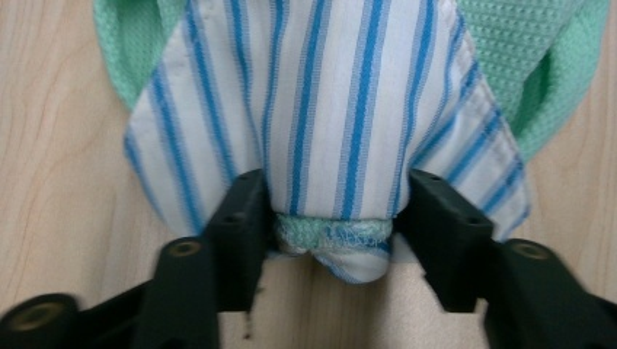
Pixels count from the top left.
**What is the Euclidean distance between the striped cloth at (326, 93) and the point at (495, 205)?
(1) 5.8 cm (2) 8.4 cm**
1

**Is the separation between the striped cloth at (326, 93) and the camera under 10 cm?
(1) No (2) Yes**
2

**How much distance separates the camera from the point at (341, 122)?
(1) 7.4 cm (2) 0.9 cm (3) 1.8 cm (4) 3.7 cm**
1

**Find the distance between the point at (462, 199) and the point at (341, 122).
(1) 3.4 cm (2) 6.0 cm**
1

